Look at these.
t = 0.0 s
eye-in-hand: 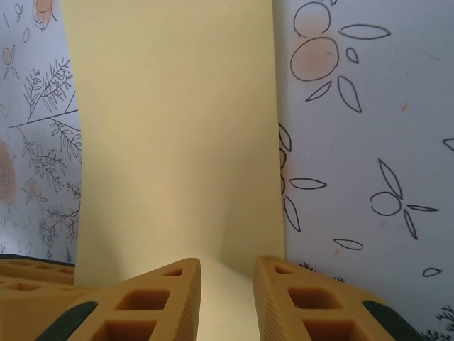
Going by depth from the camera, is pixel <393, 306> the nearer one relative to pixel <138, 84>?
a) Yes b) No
a
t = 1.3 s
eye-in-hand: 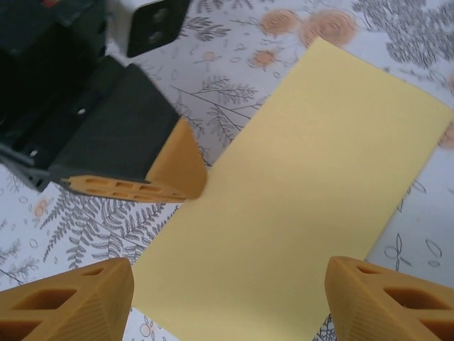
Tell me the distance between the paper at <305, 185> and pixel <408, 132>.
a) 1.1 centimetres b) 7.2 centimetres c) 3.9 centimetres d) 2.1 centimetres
b
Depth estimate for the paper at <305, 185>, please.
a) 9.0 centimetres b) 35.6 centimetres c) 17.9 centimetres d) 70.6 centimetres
c
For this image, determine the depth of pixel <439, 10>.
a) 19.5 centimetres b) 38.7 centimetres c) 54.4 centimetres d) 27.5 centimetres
a
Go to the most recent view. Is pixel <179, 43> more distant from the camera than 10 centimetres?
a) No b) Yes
b
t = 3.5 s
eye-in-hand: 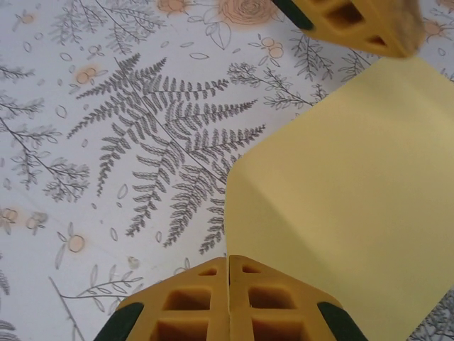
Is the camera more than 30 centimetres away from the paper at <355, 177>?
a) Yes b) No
b
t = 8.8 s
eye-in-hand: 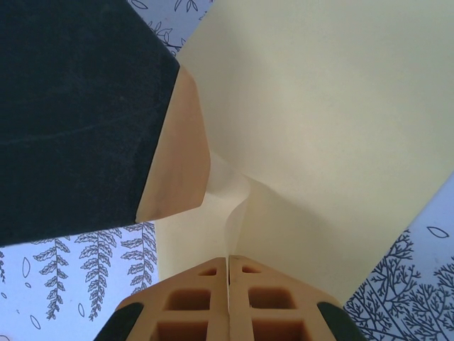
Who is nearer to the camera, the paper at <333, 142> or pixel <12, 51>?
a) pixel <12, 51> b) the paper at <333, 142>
a
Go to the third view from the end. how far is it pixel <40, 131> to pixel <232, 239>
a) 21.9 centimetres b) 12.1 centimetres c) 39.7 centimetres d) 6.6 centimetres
b
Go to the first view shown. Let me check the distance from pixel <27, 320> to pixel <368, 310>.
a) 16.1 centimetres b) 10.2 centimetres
b
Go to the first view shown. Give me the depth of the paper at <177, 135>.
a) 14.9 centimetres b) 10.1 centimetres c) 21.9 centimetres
b
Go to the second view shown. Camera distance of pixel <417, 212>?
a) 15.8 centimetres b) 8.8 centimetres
a
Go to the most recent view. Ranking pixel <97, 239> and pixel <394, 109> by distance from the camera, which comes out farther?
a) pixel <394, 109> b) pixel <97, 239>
b
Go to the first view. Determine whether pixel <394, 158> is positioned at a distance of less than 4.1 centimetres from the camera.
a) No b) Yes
a
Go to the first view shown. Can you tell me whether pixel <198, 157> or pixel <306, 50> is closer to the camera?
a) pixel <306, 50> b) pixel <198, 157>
a
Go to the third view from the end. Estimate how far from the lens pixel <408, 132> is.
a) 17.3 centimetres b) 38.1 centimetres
a
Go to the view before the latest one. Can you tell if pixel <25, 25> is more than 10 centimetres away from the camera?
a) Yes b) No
a
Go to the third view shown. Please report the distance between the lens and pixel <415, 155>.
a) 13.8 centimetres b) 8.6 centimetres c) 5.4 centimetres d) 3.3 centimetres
a
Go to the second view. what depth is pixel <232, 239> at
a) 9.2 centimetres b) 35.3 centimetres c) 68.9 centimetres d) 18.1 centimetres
d
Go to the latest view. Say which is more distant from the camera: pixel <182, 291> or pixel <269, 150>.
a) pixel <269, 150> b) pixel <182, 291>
a
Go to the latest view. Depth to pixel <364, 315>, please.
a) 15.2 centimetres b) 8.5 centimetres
b
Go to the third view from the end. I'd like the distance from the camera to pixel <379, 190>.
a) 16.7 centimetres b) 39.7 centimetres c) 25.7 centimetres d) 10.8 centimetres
a
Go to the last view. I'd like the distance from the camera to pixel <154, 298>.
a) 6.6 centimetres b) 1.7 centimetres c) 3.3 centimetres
a
